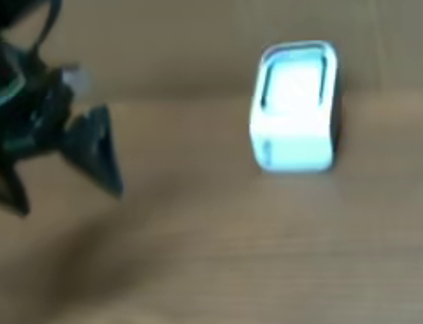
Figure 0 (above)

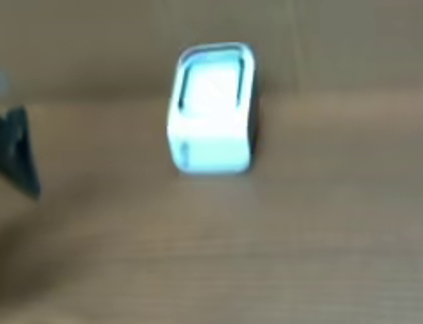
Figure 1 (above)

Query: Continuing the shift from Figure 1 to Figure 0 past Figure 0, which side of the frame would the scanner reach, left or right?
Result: right
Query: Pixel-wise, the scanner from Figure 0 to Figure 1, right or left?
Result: left
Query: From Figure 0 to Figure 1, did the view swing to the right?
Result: yes
